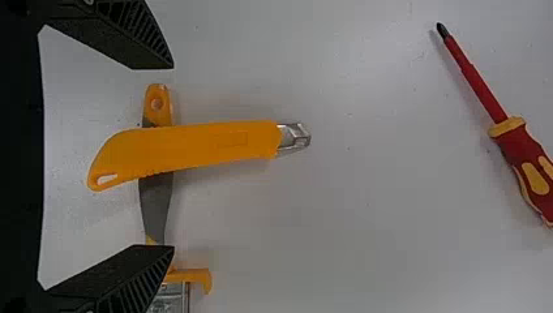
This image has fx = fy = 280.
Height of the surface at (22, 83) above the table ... 13.3 cm
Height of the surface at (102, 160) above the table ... 4.4 cm
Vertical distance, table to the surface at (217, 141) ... 3.2 cm
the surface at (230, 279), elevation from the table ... 0.0 cm
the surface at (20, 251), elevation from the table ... 12.4 cm
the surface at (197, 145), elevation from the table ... 3.5 cm
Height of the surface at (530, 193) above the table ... 1.6 cm
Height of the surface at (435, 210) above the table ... 0.0 cm
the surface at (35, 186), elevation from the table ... 12.6 cm
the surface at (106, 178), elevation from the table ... 3.5 cm
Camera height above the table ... 22.5 cm
